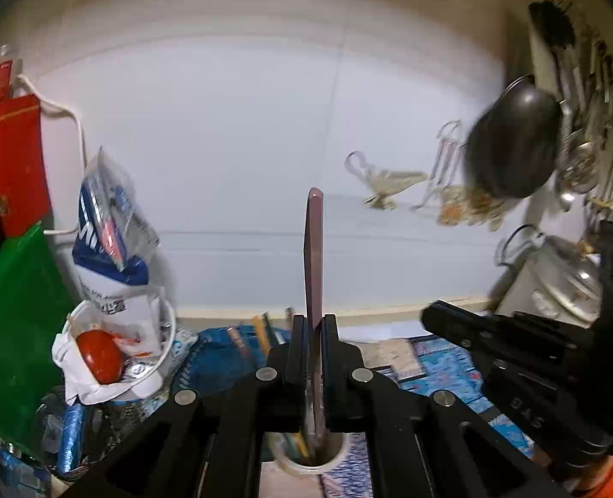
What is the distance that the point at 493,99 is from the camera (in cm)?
29.2

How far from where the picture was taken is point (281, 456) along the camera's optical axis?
214mm

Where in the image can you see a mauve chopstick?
(314,247)

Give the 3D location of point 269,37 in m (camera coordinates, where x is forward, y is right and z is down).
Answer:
(0.227, -0.045, -0.242)

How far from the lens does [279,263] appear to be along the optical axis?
40.7cm

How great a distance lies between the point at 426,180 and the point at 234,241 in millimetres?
304

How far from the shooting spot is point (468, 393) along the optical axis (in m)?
0.380

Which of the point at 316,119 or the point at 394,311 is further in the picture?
the point at 394,311

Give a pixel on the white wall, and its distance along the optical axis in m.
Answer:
(251,152), 0.306 m

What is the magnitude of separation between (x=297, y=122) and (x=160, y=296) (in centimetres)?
30.7

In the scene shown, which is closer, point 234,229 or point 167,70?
point 167,70

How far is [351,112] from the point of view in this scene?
0.971 ft

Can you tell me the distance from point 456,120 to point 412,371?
17.30 inches

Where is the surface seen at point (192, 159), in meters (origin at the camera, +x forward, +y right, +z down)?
(0.296, -0.144, -0.113)

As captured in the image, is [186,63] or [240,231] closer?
[186,63]

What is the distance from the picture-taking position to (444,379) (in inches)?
16.18

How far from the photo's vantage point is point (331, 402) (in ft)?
0.227

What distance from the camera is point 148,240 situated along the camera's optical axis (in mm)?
248

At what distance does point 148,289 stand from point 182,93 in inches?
9.08

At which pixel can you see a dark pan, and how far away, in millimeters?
[512,139], 267 millimeters
